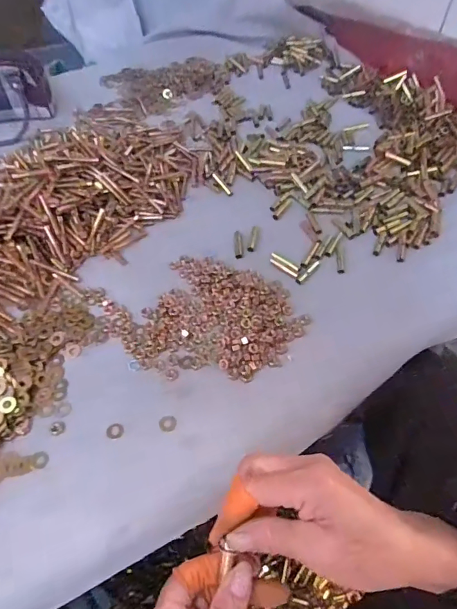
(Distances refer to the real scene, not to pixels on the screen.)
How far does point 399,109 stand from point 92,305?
672mm

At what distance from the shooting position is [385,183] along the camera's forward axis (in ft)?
2.221

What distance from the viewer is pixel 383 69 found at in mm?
916

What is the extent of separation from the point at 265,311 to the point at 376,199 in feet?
0.889

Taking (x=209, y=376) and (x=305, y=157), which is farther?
(x=305, y=157)

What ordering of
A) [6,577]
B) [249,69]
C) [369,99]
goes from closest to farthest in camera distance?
[6,577] < [369,99] < [249,69]

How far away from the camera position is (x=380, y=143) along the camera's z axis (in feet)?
2.453

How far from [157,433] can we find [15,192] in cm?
37.8

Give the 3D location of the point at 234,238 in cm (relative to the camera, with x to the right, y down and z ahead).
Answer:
(0.9, -9.1, 60.7)

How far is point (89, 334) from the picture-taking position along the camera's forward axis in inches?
20.48

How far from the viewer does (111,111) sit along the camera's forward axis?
845 mm

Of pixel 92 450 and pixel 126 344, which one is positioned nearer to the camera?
pixel 92 450

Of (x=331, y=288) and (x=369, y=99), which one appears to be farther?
(x=369, y=99)

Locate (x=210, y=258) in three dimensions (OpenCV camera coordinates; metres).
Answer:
(-0.024, -0.061, 0.586)

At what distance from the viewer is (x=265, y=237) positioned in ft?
1.978

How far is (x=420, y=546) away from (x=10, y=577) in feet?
1.127

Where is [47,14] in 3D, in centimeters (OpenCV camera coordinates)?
(-65.0, -104.4, 157.8)

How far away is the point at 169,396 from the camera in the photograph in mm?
467

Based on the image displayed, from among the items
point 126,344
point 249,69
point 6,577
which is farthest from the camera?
point 249,69

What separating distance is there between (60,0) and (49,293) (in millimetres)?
1507

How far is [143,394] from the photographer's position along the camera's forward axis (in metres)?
0.469

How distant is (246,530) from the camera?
0.927ft

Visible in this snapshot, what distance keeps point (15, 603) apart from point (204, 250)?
43.1 cm
